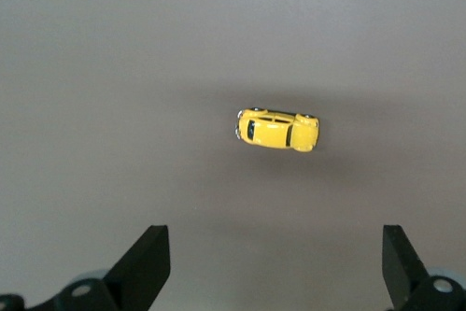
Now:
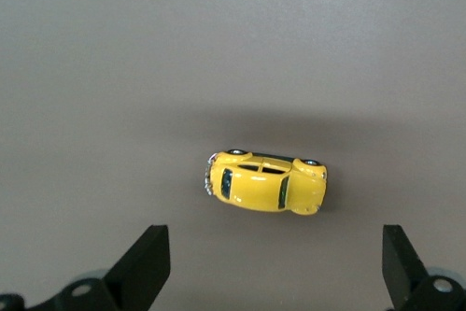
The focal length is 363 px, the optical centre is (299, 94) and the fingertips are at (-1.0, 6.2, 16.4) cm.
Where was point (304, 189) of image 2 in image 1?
[303, 134]
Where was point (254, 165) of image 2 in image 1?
[269, 117]
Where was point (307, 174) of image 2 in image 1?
[305, 123]
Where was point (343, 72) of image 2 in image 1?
[330, 53]
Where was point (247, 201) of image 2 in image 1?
[265, 141]
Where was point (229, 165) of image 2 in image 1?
[252, 118]
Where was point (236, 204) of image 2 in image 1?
[258, 143]
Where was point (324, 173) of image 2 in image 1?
[316, 123]
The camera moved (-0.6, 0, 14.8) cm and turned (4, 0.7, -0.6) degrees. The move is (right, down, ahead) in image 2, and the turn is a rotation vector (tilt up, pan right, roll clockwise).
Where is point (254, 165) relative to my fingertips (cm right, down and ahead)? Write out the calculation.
Same point in image 1: (269, 117)
Lens distortion: small
Without the rotation = (269, 117) rotated by (-4, -0.7, 0.6) degrees = (264, 142)
Disparity in y = 142 − 165 = -23 px
Pixels from centre = 142 − 94 = 48 px
Depth = (focal length × move down − pixels from centre × move ahead) ÷ disparity = (363 × 0 − 48 × 14.8) ÷ (-23) = (0 − 710.4) ÷ (-23) = -710.4 ÷ (-23) = 30.9 cm
Right of the camera = (x − centre x) × depth ÷ focal length = (254 − 299) × 30.9 ÷ 363 = -3.8 cm
Down from the camera = (y − centre y) × depth ÷ focal length = (165 − 94) × 30.9 ÷ 363 = 6.0 cm
Offset = (right, down, depth) − fingertips = (-3.8, 6.0, 30.9) − (-1.0, 6.2, 16.4) = (-2.8, -0.2, 14.5) cm
If I closed now, would that point be between the fingertips? no
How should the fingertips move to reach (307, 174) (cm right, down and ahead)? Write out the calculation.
Same point in image 1: (305, 123)
Lens distortion: small
Without the rotation = (305, 123) rotated by (-4, -0.7, 0.6) degrees = (300, 149)
Disparity in y = 149 − 174 = -25 px
Pixels from centre = 149 − 94 = 55 px
Depth = (focal length × move down − pixels from centre × move ahead) ÷ disparity = (363 × 0 − 55 × 14.8) ÷ (-25) = (0 − 814) ÷ (-25) = -814 ÷ (-25) = 32.6 cm
Right of the camera = (x − centre x) × depth ÷ focal length = (307 − 299) × 32.6 ÷ 363 = 0.7 cm
Down from the camera = (y − centre y) × depth ÷ focal length = (174 − 94) × 32.6 ÷ 363 = 7.2 cm
Offset = (right, down, depth) − fingertips = (0.7, 7.2, 32.6) − (-1.0, 6.2, 16.4) = (1.7, 1.0, 16.2) cm
If I closed now, would that point be between the fingertips? no
